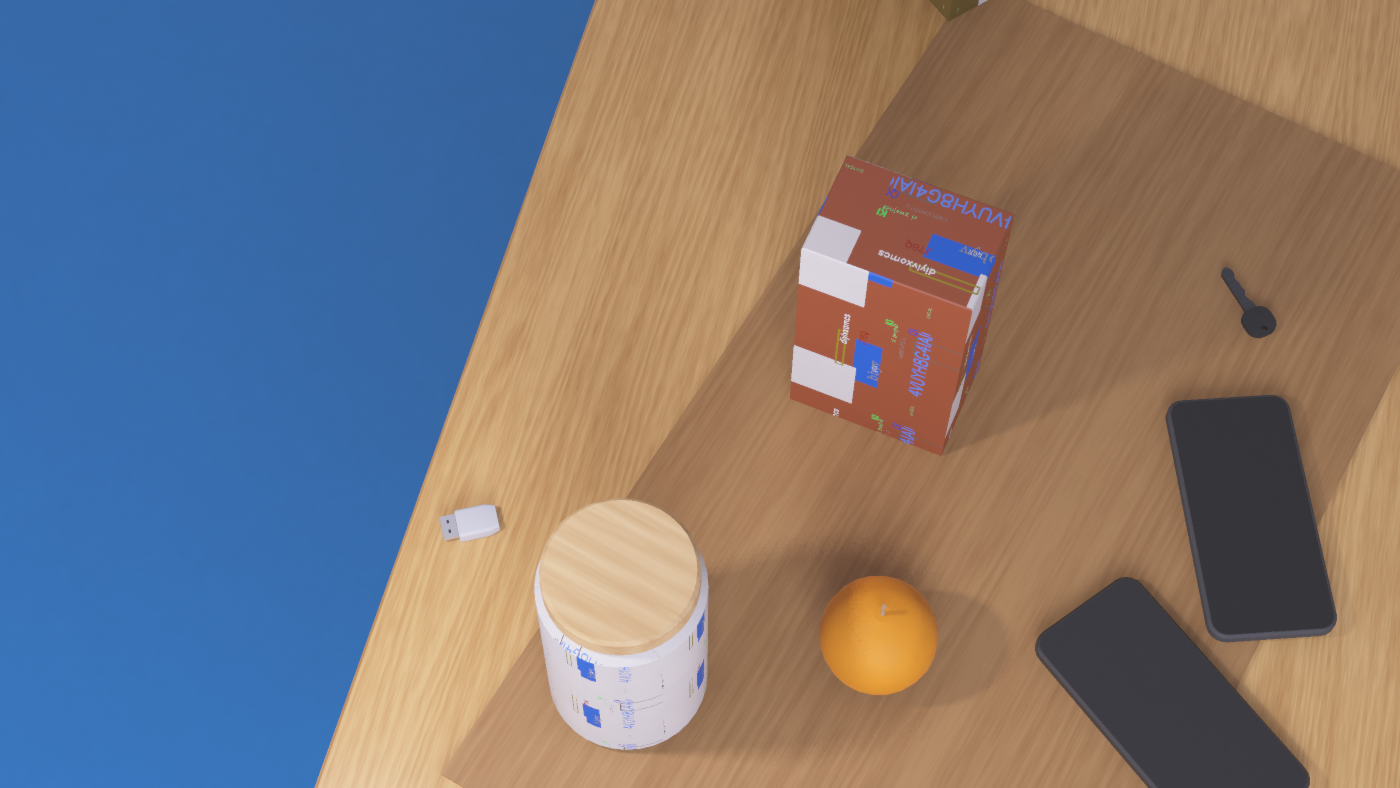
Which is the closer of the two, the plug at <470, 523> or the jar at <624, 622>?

Closer: the jar

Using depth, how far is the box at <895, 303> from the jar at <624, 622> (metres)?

Estimated: 0.23m.

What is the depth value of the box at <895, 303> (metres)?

Estimated at 1.15m.

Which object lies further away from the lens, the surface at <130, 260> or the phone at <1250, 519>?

The surface at <130, 260>, by depth.

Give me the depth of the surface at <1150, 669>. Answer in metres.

I'd estimate 1.20m.

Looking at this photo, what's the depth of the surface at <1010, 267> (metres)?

Somewhere near 1.34m.

